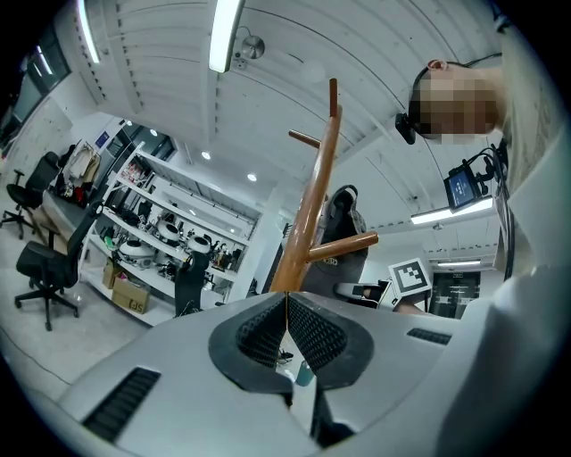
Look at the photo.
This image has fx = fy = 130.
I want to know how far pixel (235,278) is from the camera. It's 1.39 meters away.
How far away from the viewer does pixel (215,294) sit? 1.70 meters.
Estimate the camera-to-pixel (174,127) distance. I'd say 1.74 meters.
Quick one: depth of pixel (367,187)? Approximately 1.96 meters.
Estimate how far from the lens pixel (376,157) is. 1.41 meters from the camera.
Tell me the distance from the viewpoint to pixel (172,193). Roughly 5.64 meters from the viewpoint.
